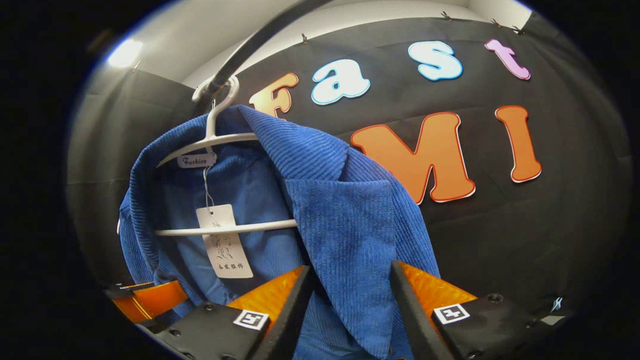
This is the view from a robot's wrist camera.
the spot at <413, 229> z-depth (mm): 161
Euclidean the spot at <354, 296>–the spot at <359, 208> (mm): 90
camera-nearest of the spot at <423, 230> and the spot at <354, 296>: spot at <354, 296>
